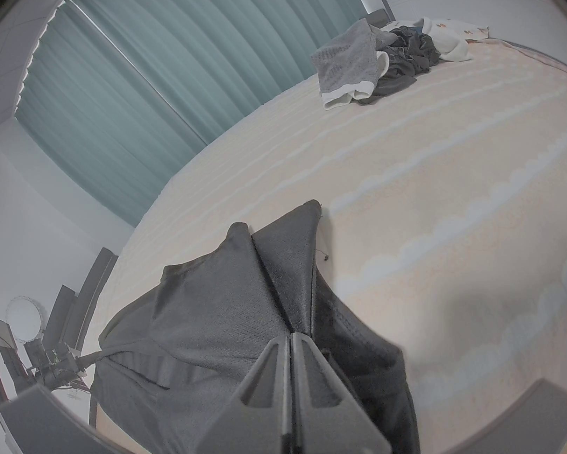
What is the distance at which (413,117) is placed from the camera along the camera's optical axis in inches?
7.19

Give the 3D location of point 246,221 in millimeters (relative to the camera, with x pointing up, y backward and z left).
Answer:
(8, -230, 47)

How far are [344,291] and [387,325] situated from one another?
3.5cm

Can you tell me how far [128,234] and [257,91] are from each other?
230.1 cm

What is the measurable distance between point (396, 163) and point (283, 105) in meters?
0.635

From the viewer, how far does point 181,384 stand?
0.115 metres

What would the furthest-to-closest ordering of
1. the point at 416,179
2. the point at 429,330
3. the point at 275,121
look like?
the point at 275,121 > the point at 416,179 > the point at 429,330

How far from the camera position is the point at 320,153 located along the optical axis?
0.778 feet

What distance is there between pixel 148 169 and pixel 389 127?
6.978ft

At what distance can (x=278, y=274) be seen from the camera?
127mm

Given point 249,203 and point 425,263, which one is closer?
point 425,263

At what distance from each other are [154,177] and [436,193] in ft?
7.262

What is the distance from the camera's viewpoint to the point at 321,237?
0.150 metres

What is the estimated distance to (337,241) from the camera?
5.48 inches

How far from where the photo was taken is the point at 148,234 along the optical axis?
59.1 centimetres

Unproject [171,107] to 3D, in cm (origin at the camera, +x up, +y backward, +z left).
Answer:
(100.9, -122.5, 92.2)

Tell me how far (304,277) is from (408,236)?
0.251ft

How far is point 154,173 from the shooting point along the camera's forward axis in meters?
1.632

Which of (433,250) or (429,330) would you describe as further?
(433,250)

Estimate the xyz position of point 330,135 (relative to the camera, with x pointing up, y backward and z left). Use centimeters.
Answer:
(13.9, -25.7, -7.0)

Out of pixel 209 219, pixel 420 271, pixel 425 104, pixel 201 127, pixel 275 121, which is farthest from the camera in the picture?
pixel 201 127

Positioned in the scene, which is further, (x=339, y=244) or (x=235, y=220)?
(x=235, y=220)

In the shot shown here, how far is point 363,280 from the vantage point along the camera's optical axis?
10.9cm
